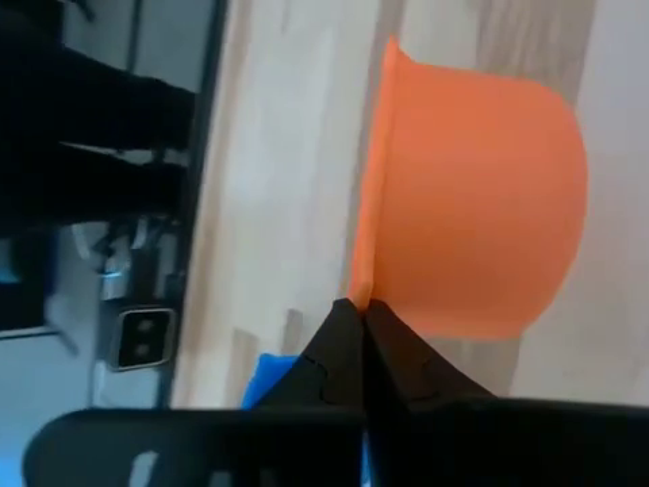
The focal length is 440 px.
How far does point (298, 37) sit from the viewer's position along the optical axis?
0.272 metres

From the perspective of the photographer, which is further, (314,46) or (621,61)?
(314,46)

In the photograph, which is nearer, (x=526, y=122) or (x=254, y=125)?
(x=526, y=122)

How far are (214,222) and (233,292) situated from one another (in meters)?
0.053

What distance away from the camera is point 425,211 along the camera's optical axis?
101 mm

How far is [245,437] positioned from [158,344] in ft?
1.018

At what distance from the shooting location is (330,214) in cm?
25.4

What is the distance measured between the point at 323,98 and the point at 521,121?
0.561 ft

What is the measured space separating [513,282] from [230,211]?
22.7 cm

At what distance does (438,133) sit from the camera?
10.1 centimetres

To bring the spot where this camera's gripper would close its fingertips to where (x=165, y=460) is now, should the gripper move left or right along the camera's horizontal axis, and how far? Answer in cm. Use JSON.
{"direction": "left", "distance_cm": 1.8}

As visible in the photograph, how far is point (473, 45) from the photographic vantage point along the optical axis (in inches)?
8.37

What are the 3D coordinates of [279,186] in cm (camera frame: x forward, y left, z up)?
(27.6, 2.9, 3.6)

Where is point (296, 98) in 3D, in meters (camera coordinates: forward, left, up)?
(0.271, 0.018, 0.090)

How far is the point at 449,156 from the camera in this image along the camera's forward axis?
0.100 meters

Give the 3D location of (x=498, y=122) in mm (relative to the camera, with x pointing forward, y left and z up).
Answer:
(104, -41, 28)

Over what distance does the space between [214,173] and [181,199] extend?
41mm

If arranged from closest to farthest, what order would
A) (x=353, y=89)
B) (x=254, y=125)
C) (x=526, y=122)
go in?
1. (x=526, y=122)
2. (x=353, y=89)
3. (x=254, y=125)

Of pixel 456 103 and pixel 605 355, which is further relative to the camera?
pixel 605 355

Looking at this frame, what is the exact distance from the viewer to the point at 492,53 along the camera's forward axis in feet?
0.682

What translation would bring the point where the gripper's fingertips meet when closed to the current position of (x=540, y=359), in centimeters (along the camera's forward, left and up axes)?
(8.2, -8.7, -3.1)

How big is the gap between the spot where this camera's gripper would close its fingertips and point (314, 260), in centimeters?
15.1

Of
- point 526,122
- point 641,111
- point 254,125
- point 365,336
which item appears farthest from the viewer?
point 254,125

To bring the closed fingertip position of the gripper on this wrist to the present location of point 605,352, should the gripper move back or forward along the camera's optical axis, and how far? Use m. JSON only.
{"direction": "forward", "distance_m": 0.070}

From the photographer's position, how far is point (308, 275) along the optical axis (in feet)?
0.855

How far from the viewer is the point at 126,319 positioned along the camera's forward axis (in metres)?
0.294

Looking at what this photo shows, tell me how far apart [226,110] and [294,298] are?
5.61 inches
